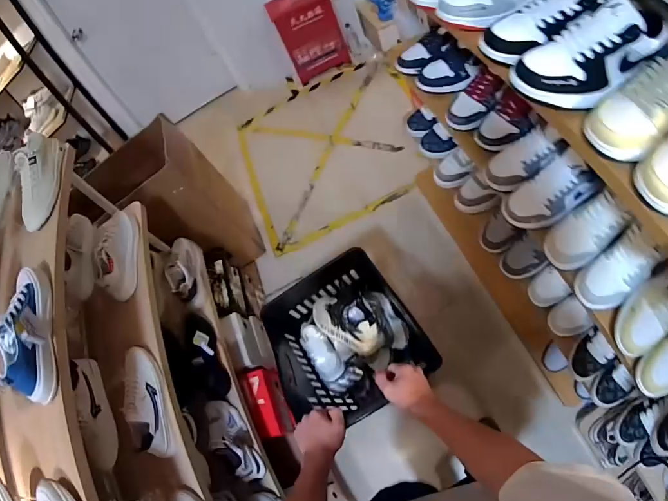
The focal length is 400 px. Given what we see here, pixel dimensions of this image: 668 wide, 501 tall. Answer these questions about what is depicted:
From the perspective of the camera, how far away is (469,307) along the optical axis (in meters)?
1.285

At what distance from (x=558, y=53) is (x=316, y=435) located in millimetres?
664

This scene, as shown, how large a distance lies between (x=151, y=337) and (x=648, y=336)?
40.10 inches

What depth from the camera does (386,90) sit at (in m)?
1.800

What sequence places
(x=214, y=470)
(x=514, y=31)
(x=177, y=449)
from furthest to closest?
(x=214, y=470)
(x=177, y=449)
(x=514, y=31)

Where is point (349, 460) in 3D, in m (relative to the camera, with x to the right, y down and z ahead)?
(0.022, 0.728, 1.233)

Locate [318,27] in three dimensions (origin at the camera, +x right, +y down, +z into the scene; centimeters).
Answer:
(-11.8, -106.8, 170.1)

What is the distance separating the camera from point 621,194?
0.382 meters

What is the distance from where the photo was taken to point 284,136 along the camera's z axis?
191.5 cm

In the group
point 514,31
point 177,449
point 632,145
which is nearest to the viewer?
point 632,145

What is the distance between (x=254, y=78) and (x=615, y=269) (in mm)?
1970

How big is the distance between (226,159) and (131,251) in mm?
1161

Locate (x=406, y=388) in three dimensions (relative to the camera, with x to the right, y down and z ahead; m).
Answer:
(0.105, 0.218, 0.587)

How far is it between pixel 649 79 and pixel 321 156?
1558 millimetres

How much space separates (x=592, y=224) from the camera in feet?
1.907

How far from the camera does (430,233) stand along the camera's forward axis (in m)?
1.416

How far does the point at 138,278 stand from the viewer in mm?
933

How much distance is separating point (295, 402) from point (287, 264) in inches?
32.14

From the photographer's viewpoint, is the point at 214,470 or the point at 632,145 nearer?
the point at 632,145

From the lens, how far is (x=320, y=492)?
500 millimetres

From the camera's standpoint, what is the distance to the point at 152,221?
46.76 inches

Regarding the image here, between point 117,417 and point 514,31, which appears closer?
point 514,31
